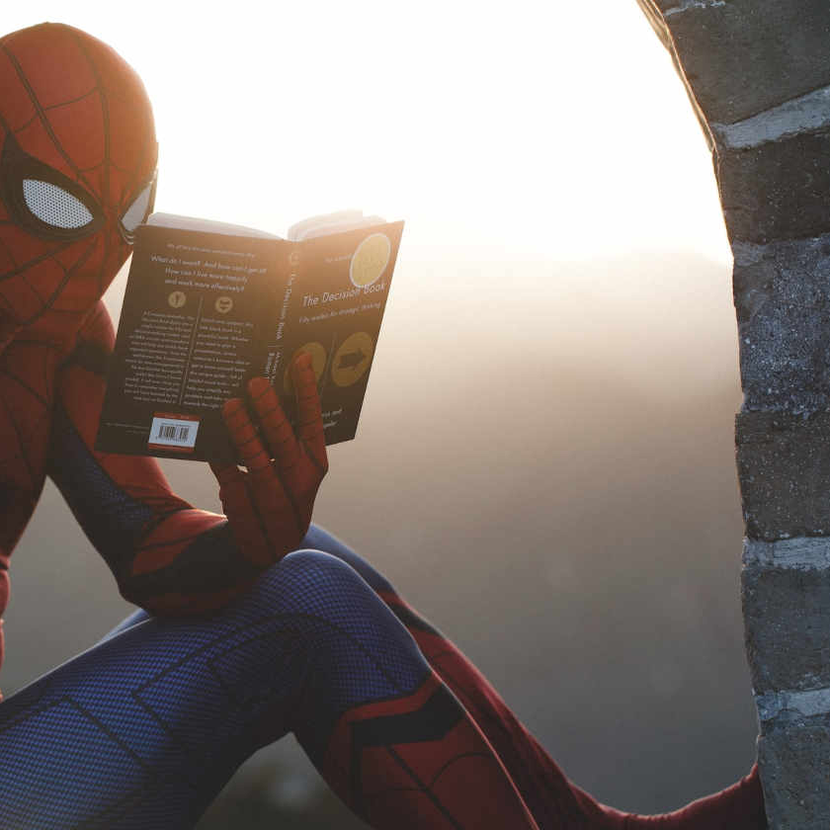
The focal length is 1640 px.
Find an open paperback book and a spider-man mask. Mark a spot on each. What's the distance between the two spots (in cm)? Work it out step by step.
Open paperback book: pixel (241, 327), depth: about 120.2 cm
Spider-man mask: pixel (41, 180), depth: about 120.9 cm
Offset across the image: about 18.3 cm
Depth offset = 120.9 - 120.2 = 0.7 cm
Distance = sqrt(offset across the image^2 + depth offset^2) = sqrt(18.3^2 + 0.7^2) = 18.3 cm
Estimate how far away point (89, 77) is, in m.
1.227
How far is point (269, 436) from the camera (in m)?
1.218
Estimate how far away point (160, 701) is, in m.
1.225
